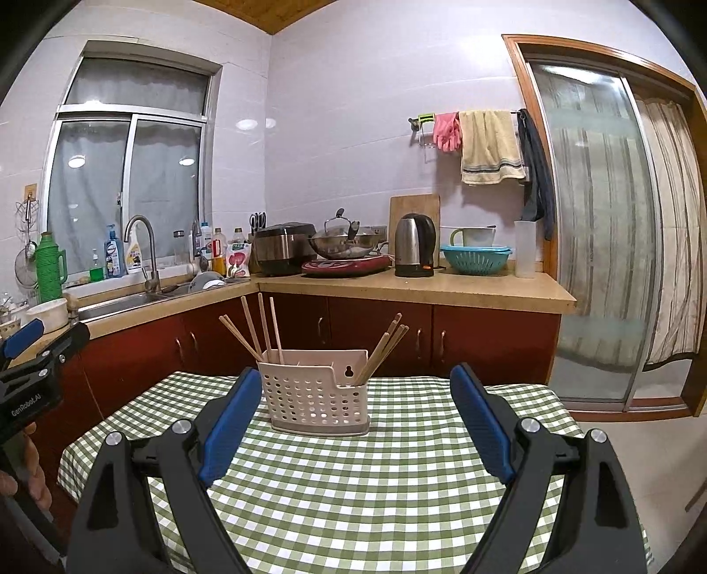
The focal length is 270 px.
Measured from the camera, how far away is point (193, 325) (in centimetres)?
83.2

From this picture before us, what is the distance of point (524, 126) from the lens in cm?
82.0

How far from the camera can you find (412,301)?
754 millimetres

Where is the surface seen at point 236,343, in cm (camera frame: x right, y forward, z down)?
(-47.4, 100.5, 17.8)

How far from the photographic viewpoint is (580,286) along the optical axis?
1.08 metres

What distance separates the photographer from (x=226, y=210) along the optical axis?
1.49m

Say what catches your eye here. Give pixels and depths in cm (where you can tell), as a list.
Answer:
- pale perforated utensil caddy [316, 398]: 42.3 cm
- sliding glass door [597, 247]
- green checked cloth [376, 486]: 32.0 cm
- L-shaped counter [420, 286]: 77.4 cm
- kettle [413, 244]: 93.9 cm

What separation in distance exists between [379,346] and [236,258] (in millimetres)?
1158

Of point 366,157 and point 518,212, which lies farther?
point 366,157

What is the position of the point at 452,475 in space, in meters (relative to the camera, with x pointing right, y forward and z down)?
(0.143, 0.320, 0.260)

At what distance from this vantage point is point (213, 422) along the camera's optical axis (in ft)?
0.26

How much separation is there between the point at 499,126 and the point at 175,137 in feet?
6.11

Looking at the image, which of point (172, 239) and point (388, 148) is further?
point (172, 239)

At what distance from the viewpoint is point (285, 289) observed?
39.68 inches

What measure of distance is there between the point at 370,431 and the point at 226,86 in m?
2.09

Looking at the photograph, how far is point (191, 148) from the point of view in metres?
1.37

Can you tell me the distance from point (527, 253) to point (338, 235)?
0.73 metres

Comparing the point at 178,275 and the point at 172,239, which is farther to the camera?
the point at 172,239
